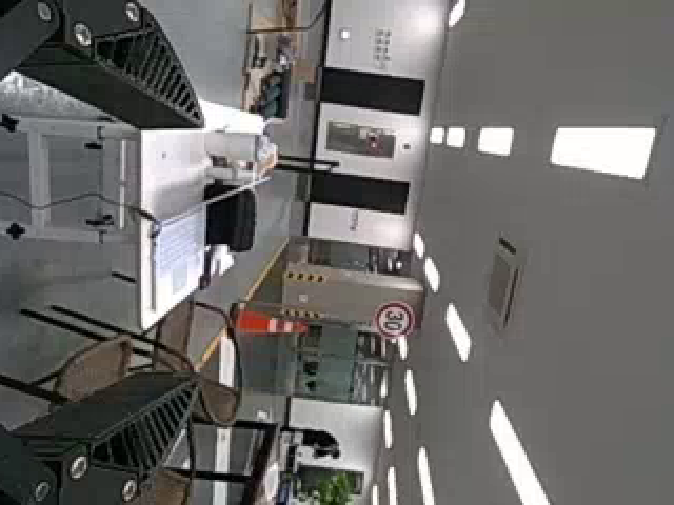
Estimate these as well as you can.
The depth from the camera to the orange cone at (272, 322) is 5.055 meters.
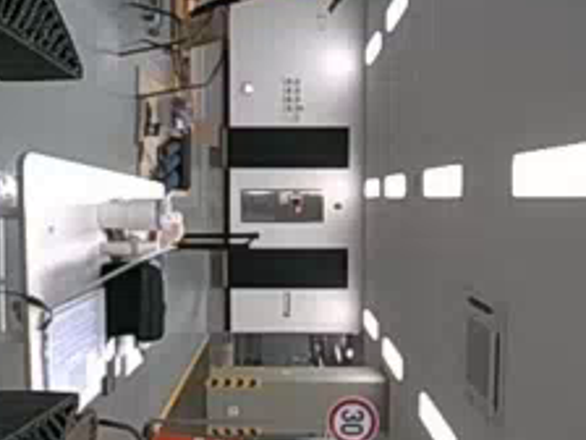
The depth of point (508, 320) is 3.727 meters.
